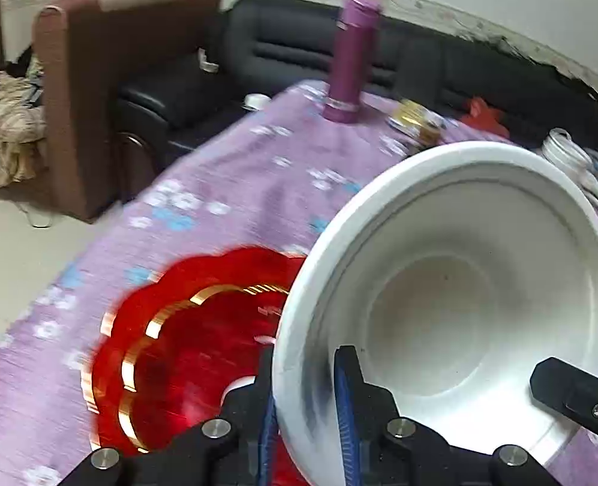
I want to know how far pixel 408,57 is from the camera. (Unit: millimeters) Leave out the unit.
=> 1325
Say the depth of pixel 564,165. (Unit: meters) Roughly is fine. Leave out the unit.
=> 0.46
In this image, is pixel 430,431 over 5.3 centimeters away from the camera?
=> Yes
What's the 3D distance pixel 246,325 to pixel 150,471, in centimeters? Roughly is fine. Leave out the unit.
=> 19
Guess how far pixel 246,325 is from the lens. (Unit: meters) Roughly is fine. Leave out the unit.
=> 0.26
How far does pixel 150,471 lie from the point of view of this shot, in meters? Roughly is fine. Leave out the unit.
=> 0.07
